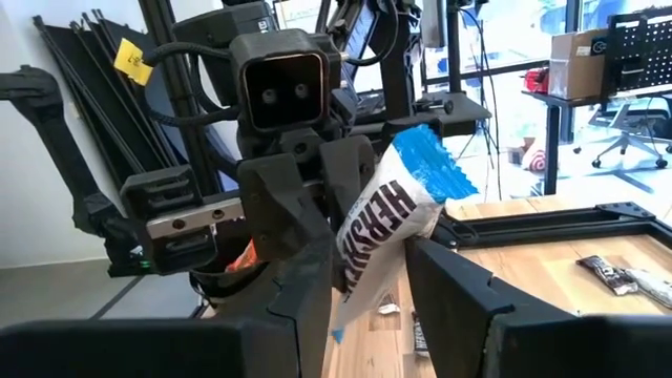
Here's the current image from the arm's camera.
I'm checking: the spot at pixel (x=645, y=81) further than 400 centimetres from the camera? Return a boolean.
false

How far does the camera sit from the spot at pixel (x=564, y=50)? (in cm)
200.4 centimetres

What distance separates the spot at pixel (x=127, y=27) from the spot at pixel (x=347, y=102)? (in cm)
317.8 centimetres

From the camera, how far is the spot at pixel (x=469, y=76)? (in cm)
346.5 centimetres

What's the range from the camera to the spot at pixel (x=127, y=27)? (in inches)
105.9 inches

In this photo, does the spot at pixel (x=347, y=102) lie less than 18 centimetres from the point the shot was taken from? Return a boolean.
false

